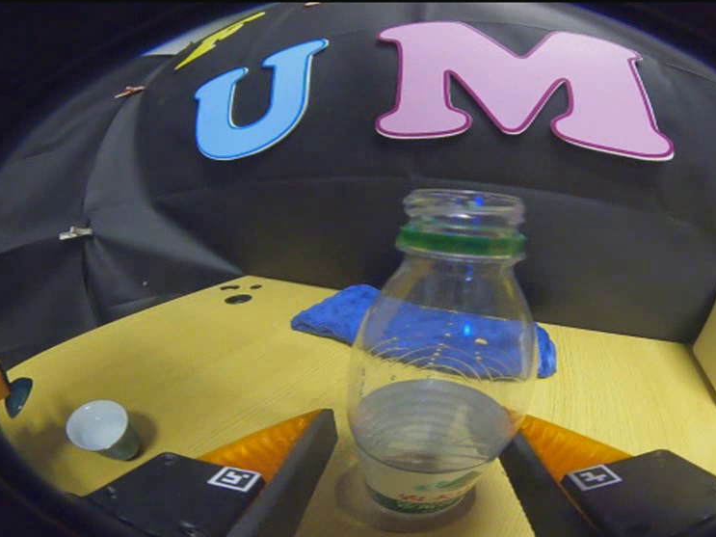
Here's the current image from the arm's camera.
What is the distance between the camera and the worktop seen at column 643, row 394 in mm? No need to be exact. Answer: The worktop seen at column 643, row 394 is at a depth of 199 mm.
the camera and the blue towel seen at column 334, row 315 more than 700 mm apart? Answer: No
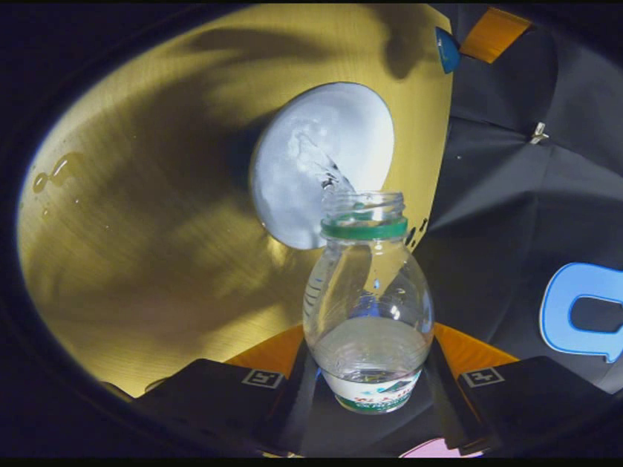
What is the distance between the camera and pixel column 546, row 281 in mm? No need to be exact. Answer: Pixel column 546, row 281 is at a depth of 293 mm.
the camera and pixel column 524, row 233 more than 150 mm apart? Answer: Yes
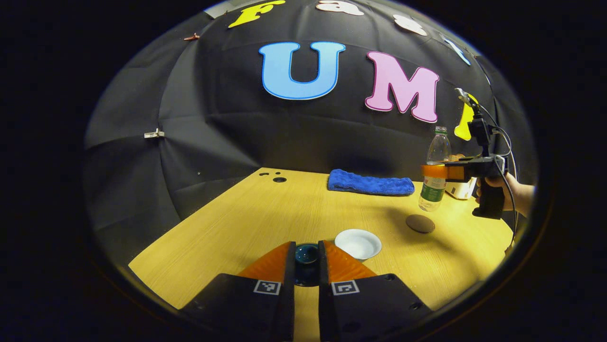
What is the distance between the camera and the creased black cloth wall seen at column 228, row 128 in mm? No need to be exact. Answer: The creased black cloth wall seen at column 228, row 128 is at a depth of 595 mm.
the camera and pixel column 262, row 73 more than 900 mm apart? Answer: No
